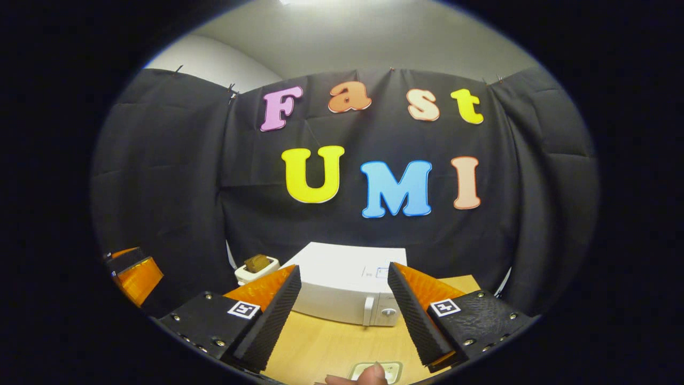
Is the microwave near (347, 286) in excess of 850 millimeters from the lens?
Nope.
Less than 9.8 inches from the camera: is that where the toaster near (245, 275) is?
Nope.
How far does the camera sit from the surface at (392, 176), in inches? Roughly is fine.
Roughly 30 inches.
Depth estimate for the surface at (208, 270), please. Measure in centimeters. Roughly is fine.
Maybe 73 centimeters.
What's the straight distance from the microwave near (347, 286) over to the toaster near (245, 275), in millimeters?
About 414 millimeters, straight-line.
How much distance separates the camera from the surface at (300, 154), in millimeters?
About 829 millimeters.
